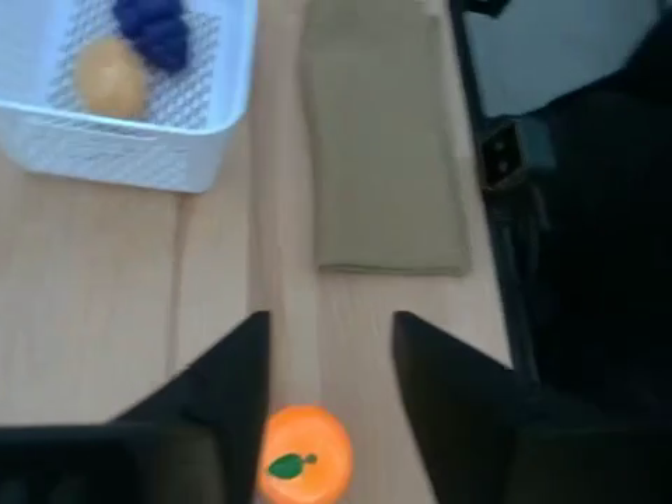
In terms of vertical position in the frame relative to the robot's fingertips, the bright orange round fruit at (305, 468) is further down.
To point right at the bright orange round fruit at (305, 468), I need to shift 5mm left and 130mm down.
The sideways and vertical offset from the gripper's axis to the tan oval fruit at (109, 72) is 127mm left and 68mm up.
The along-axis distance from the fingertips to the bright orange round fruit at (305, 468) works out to 88mm.
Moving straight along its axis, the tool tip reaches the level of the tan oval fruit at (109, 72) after 209mm.
